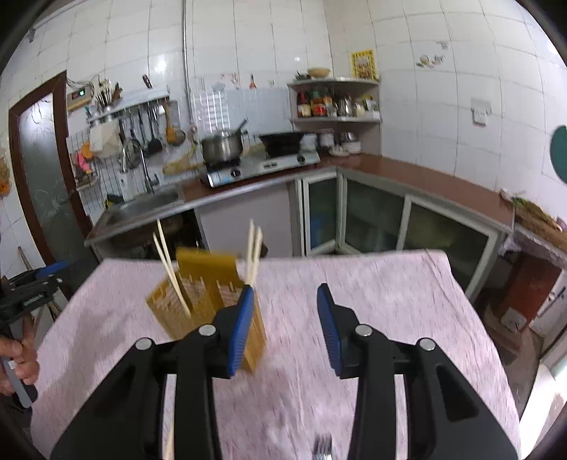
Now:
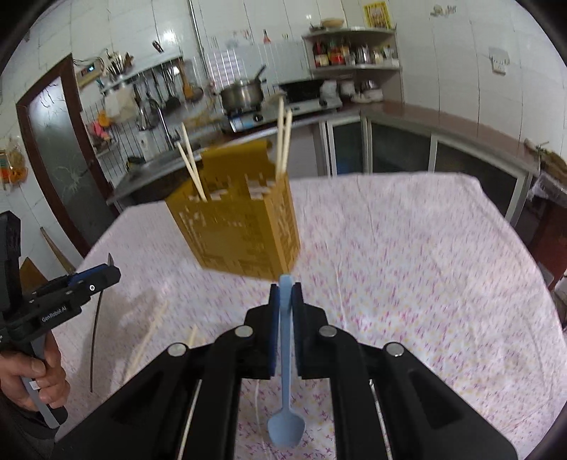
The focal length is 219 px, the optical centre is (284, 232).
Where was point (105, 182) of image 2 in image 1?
[84, 215]
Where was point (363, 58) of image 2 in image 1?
[345, 110]
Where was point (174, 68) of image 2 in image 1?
[159, 107]
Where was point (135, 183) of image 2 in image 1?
[113, 228]
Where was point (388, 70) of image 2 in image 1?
[368, 122]
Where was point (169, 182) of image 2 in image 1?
[145, 230]
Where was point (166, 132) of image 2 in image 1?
[146, 174]
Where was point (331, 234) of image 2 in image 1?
[295, 328]
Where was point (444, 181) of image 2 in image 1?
[410, 264]
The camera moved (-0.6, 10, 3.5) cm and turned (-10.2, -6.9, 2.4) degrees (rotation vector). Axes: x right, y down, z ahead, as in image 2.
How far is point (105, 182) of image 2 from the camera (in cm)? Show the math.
In image 1: (84, 215)
Lens distortion: too large to triangulate
Depth by eye ≈ 118.7 cm
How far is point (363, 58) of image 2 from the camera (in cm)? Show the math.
In image 1: (345, 110)
Lens distortion: too large to triangulate
Depth by eye ≈ 117.1 cm
